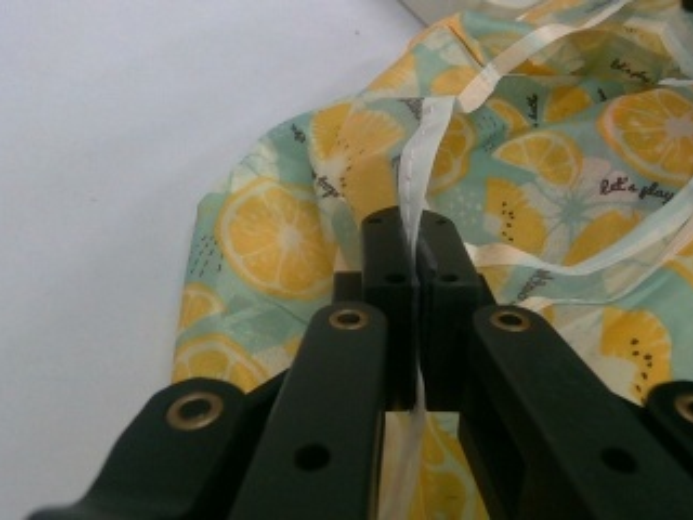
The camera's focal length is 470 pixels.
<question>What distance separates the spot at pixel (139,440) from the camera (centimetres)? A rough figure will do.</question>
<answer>6 cm, roughly.</answer>
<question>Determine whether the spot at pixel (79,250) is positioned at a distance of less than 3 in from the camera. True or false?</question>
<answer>false</answer>
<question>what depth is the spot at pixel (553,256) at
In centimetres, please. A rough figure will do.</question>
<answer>13 cm.</answer>
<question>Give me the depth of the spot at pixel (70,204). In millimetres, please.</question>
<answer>Estimated at 185 mm.</answer>
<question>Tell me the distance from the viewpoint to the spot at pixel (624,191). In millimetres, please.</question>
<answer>It's roughly 138 mm from the lens.</answer>
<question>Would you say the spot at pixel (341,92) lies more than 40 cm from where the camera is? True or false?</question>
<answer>false</answer>
